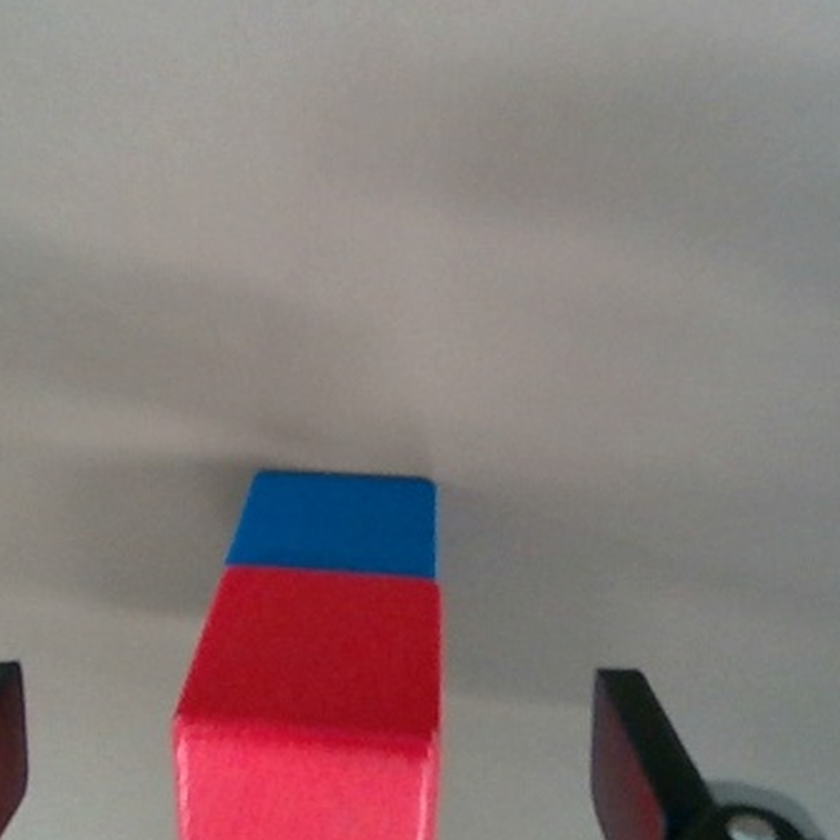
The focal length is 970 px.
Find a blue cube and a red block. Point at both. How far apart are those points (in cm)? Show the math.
Blue cube: at (336, 523), depth ≈ 24.4 cm
Red block: at (311, 778), depth ≈ 18.9 cm
Offset across the image ≈ 4.0 cm
Depth offset = 24.4 - 18.9 = 5.5 cm
Total distance = sqrt(offset across the image^2 + depth offset^2) = sqrt(4.0^2 + 5.5^2) = 6.8 cm
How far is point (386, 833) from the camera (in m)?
0.192
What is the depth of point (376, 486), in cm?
26.1
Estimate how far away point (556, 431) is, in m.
0.257
